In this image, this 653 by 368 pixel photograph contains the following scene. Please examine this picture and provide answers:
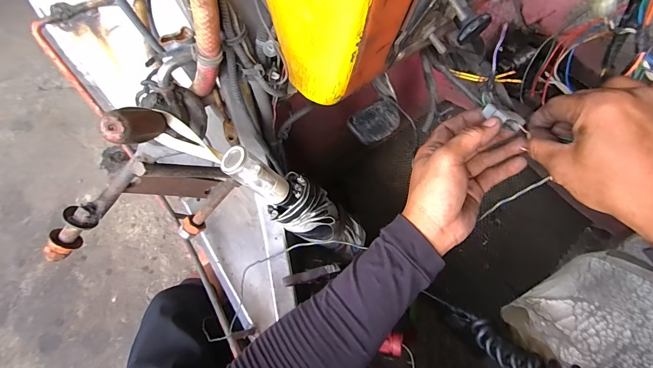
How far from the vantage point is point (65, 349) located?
1.080m

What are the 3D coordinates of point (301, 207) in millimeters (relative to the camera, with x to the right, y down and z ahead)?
(-30, 28, 392)

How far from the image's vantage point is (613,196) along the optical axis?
0.731 ft

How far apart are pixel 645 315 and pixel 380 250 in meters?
0.204

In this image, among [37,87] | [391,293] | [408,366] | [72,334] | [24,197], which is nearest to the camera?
[391,293]

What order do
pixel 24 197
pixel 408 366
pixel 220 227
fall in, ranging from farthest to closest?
pixel 24 197 > pixel 220 227 > pixel 408 366

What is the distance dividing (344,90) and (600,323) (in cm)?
27.0

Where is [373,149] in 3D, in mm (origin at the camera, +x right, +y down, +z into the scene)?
(106, -78, 734)

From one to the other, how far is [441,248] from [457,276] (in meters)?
0.327

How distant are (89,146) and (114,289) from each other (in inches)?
32.74

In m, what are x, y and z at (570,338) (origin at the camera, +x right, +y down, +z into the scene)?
(0.193, 0.122, 0.258)

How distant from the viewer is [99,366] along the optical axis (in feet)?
3.462

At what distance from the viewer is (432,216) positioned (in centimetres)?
29.5

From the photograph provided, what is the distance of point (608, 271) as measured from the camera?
286 mm

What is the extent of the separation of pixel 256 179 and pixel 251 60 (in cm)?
11.4

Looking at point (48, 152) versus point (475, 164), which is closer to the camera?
point (475, 164)

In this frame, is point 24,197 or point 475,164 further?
point 24,197

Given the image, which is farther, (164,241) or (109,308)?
(164,241)

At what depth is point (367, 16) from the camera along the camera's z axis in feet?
0.602

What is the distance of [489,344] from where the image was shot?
29.0cm

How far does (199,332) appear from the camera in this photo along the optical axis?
2.023 ft

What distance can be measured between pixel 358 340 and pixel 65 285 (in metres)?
1.333

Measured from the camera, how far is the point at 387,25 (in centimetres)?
20.7
